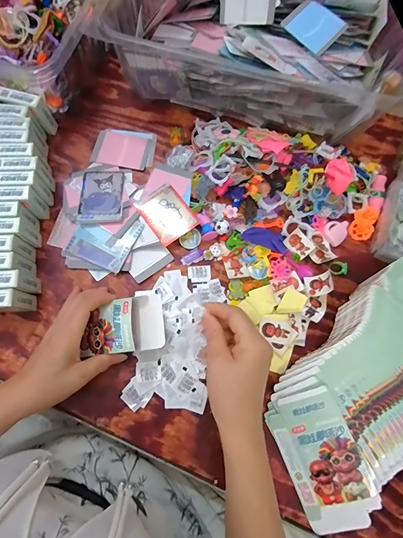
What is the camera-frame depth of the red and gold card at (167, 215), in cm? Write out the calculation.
Edges: (152, 192), (183, 235)
Actual size across the line of sight ≈ 7.7 cm
Apparent size = √((183 − 152)² + (235 − 192)²) = 53 px
Focal length ≈ 310 px
Distance from the camera = focal length × actual size ÷ apparent size = 310 × 7.7 ÷ 53 = 45.0 cm
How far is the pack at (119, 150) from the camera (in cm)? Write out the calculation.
Edges: (94, 145), (154, 154)
Actual size across the line of sight ≈ 9.9 cm
Apparent size = √((154 − 94)² + (154 − 145)²) = 61 px
Distance from the camera = focal length × actual size ÷ apparent size = 310 × 9.9 ÷ 61 = 50.3 cm
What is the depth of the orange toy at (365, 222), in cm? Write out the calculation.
Edges: (369, 205), (356, 241)
Actual size across the line of sight ≈ 5.7 cm
Apparent size = √((369 − 356)² + (241 − 205)²) = 38 px
Distance from the camera = focal length × actual size ÷ apparent size = 310 × 5.7 ÷ 38 = 46.5 cm
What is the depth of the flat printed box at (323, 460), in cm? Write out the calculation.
Edges: (295, 394), (353, 530)
Actual size across the line of sight ≈ 17.1 cm
Apparent size = √((353 − 295)² + (530 − 394)²) = 148 px
Distance from the camera = focal length × actual size ÷ apparent size = 310 × 17.1 ÷ 148 = 35.8 cm
